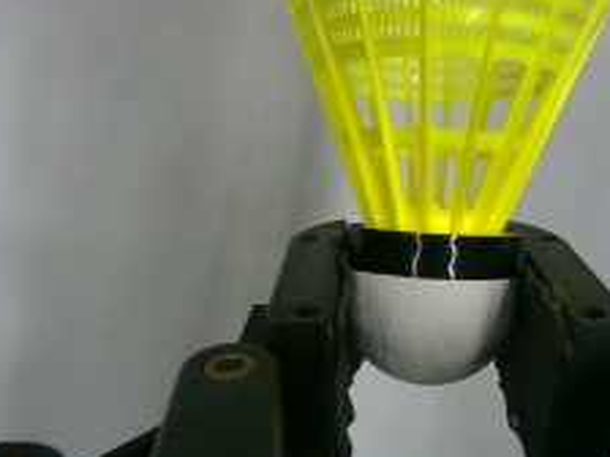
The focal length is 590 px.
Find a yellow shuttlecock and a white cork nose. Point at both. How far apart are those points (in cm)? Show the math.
Yellow shuttlecock: pixel (450, 14), depth ~ 7.6 cm
White cork nose: pixel (428, 322), depth ~ 8.9 cm
Difference across the image ~ 4.1 cm
Depth difference = 8.9 - 7.6 = 1.3 cm
Total distance = sqrt(difference across the image**2 + depth difference**2) = sqrt(4.1**2 + 1.3**2) = 4.3 cm
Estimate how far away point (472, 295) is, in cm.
9.0
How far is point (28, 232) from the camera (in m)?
0.192
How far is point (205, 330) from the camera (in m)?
0.194
